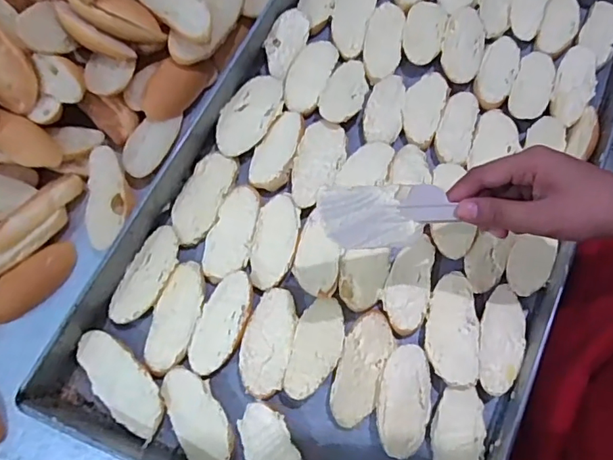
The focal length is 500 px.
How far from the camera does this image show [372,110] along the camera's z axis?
501 mm

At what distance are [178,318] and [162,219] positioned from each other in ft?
0.311

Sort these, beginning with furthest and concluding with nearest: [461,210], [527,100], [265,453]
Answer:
[527,100] > [265,453] > [461,210]

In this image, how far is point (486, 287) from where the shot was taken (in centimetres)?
43.2

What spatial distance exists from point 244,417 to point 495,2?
19.65 inches

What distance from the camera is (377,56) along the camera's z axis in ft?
1.726

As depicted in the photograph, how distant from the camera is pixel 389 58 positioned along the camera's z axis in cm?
52.6

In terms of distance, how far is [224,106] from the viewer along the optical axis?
0.515 meters

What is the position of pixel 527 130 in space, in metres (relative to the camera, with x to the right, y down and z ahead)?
(0.224, -0.100, 0.477)

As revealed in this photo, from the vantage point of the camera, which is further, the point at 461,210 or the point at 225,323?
the point at 225,323

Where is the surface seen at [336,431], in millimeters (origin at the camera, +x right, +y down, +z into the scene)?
(29, 171, 433)

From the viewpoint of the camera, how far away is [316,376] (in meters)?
0.419

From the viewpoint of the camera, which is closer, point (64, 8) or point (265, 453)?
point (265, 453)

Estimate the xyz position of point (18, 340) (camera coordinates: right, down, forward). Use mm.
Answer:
(-250, 98, 496)

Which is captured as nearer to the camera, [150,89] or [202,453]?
[202,453]

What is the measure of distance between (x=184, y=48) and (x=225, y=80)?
46 millimetres

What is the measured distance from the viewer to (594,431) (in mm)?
378

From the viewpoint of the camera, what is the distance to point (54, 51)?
1.634 feet

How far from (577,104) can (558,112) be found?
0.076ft

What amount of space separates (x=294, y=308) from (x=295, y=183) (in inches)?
4.62

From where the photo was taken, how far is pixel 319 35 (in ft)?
1.792

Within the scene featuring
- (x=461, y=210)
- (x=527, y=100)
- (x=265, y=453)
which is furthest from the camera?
(x=527, y=100)

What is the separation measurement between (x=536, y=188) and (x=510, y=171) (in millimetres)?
21
